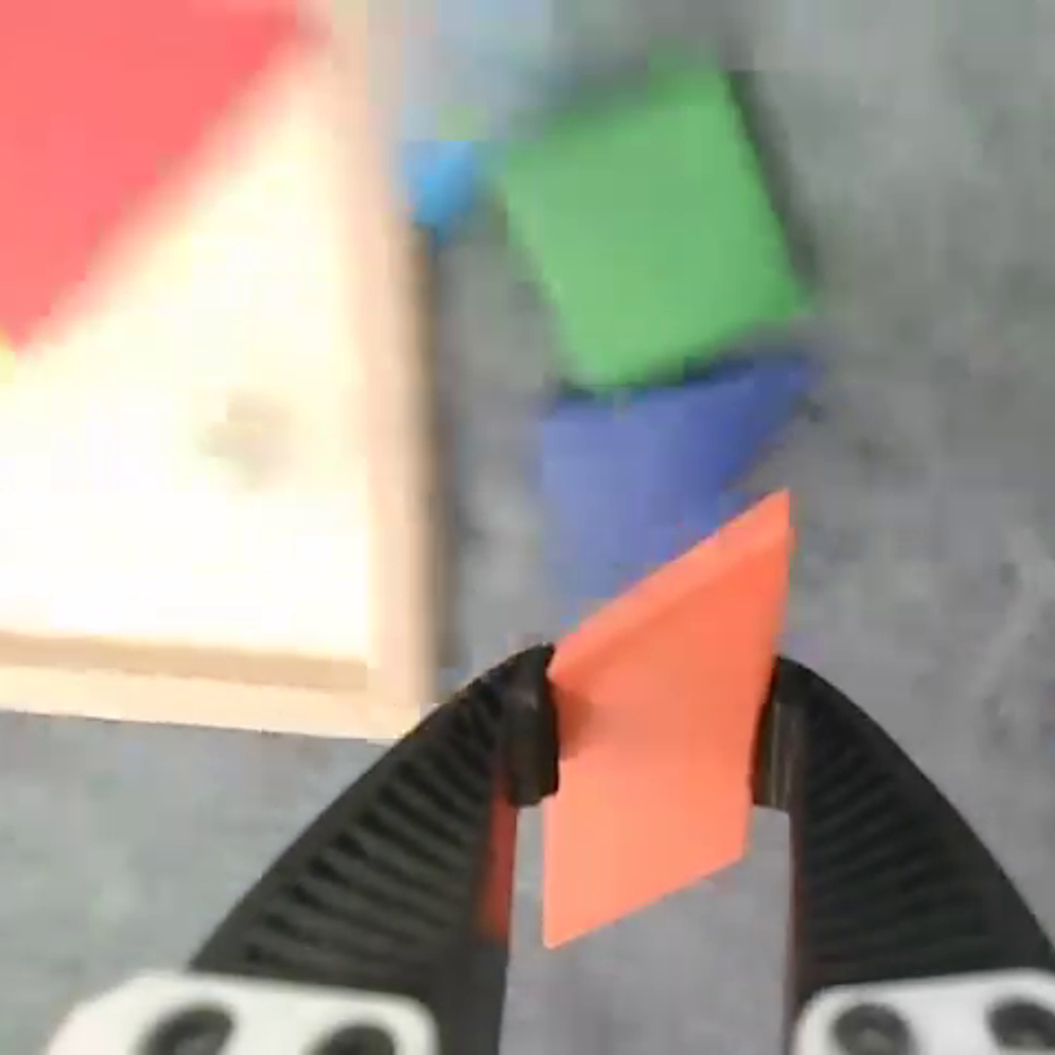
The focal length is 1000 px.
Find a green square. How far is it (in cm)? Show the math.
Pixel: (647, 225)
Edge pixels: (603, 110), (698, 363)
Size in pixels = √((698 - 603)² + (363 - 110)²) = 270 px
Real size ≈ 3.8 cm
Depth = focal length · real size / size in pixels = 1000 · 3.8 / 270 = 14.1 cm
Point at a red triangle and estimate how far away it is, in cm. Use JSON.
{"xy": [100, 89], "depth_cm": 13.7}
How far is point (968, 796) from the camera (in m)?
0.18
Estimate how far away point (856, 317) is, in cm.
15.4
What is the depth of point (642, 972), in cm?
20.4
